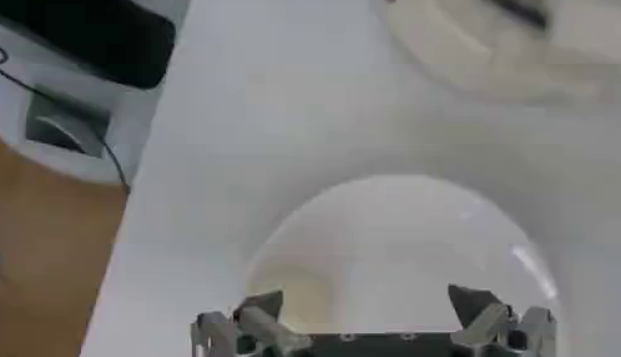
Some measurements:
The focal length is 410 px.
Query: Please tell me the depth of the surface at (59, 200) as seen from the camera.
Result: I'd estimate 108.9 cm.
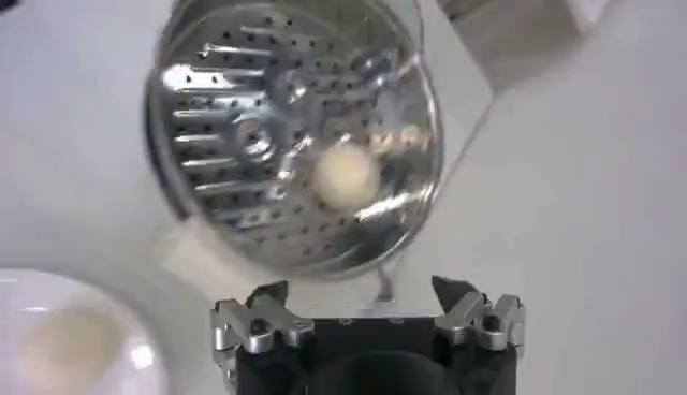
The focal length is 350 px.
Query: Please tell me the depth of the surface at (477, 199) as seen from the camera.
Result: I'd estimate 58.7 cm.
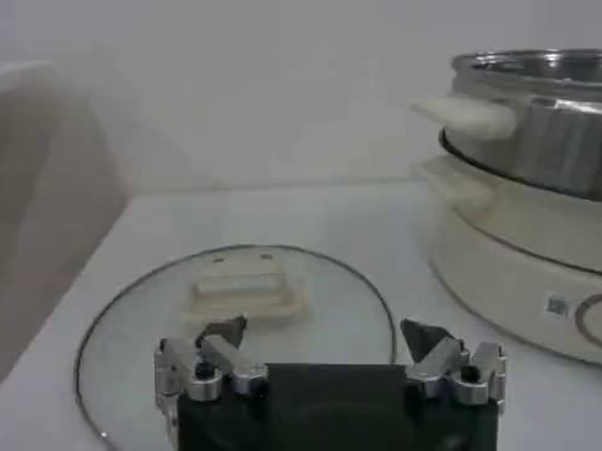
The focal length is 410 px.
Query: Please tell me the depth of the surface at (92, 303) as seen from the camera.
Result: I'd estimate 42.9 cm.
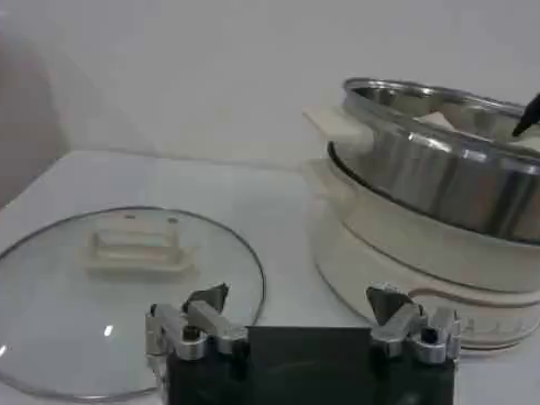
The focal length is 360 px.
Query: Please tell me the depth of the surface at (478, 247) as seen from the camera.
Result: I'd estimate 30.1 cm.
